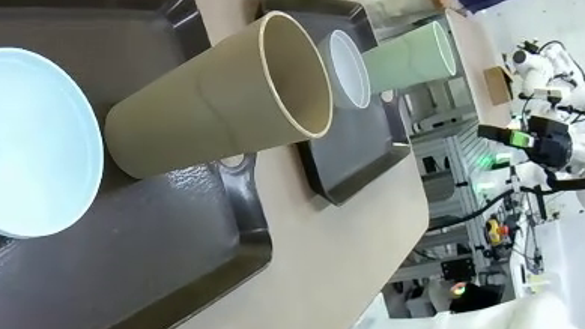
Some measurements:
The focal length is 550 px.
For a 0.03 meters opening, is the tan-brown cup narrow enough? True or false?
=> false
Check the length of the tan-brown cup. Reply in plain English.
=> 0.168 meters end to end.
